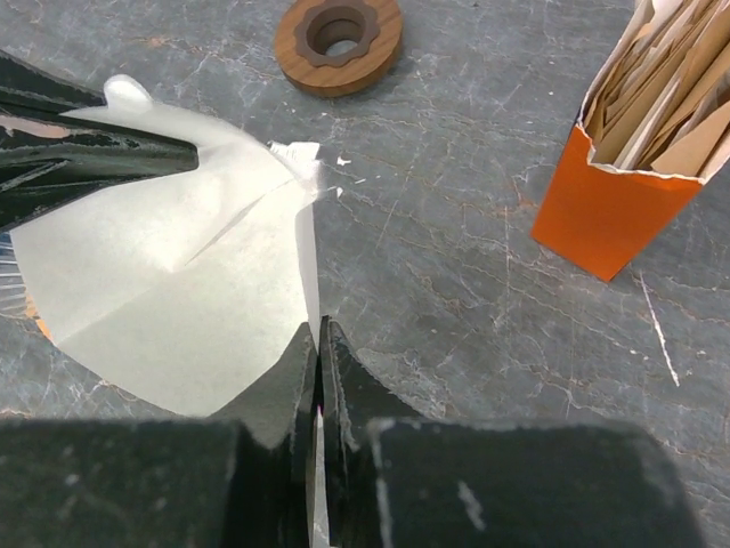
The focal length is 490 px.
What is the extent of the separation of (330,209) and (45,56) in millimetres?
351

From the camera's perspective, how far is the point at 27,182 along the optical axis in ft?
0.407

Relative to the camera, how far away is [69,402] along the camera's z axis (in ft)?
1.138

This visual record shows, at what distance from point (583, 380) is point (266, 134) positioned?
0.285m

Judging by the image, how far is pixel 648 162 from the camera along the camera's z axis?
249 millimetres

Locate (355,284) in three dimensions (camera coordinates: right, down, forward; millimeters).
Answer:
(-7, 7, 339)

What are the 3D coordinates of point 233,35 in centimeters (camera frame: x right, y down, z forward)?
(-11.7, -21.0, 42.6)

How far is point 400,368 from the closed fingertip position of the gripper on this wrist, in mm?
178

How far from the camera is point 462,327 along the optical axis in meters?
0.320

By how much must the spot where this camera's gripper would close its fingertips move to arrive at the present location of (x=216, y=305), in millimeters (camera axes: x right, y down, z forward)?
(-32, -8, 1)

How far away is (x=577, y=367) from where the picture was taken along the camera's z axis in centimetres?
30.2

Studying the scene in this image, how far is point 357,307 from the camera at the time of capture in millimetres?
334

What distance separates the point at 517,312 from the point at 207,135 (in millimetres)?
237

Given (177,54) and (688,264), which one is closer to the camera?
(688,264)

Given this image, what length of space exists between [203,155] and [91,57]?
1.354ft

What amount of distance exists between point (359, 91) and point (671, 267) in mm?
246

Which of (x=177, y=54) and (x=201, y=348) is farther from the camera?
(x=177, y=54)

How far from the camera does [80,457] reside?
0.101 feet

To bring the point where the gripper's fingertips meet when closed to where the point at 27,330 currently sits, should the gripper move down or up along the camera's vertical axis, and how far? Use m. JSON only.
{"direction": "down", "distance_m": 0.028}

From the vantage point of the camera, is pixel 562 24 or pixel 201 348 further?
pixel 562 24

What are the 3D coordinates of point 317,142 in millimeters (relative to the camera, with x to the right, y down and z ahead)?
(-37, -101, 379)

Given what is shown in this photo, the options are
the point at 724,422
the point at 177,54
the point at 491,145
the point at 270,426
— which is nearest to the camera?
the point at 270,426

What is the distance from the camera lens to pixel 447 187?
1.149ft

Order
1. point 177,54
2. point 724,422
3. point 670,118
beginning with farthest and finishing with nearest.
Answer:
point 177,54 → point 724,422 → point 670,118

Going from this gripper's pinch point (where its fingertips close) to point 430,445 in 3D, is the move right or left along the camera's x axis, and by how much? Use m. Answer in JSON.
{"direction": "right", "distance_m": 0.018}

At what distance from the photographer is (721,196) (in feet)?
1.048

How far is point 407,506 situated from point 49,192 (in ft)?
0.471
